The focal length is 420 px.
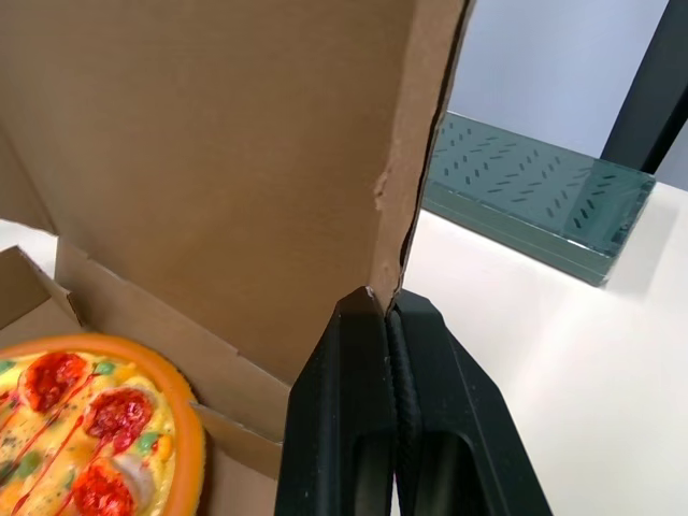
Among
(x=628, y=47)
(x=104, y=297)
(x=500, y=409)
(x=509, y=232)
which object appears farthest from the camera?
(x=628, y=47)

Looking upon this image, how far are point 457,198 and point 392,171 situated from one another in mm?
298

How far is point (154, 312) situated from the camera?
237 mm

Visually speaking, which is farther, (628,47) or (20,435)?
(628,47)

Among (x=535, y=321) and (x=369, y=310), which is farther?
(x=535, y=321)

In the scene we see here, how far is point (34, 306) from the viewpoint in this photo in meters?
0.277

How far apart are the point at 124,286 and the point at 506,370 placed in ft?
0.774

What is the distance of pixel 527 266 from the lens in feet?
1.091

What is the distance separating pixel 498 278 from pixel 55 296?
12.24 inches

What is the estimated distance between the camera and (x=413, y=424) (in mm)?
62

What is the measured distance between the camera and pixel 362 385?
2.53 inches

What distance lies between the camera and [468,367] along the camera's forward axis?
6.9cm

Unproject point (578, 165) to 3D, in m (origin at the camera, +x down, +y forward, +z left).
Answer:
(-0.092, 0.401, -0.225)

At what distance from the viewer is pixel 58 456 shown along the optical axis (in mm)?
193

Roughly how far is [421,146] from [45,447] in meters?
0.225

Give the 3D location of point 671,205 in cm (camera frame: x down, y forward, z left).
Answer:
(-5.1, 39.1, -30.7)

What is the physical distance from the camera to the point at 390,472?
61mm

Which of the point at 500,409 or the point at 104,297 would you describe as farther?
the point at 104,297

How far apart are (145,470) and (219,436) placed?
36 millimetres

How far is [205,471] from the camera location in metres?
0.218

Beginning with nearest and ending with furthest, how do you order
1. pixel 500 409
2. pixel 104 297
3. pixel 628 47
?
1. pixel 500 409
2. pixel 104 297
3. pixel 628 47

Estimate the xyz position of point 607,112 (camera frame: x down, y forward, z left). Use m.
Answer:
(-0.214, 0.600, -0.379)

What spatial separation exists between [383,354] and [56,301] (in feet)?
0.943
